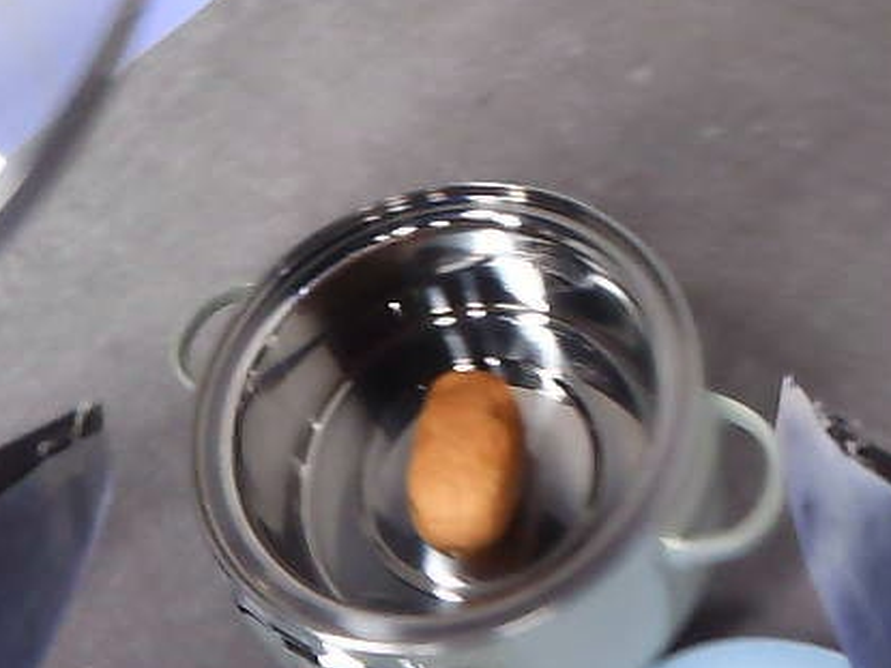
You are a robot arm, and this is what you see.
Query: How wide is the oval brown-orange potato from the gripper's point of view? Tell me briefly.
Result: 5.5 cm, roughly.
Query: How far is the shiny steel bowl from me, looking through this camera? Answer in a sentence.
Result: The depth is 53.5 cm.
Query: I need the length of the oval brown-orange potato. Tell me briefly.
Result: About 8.7 cm.
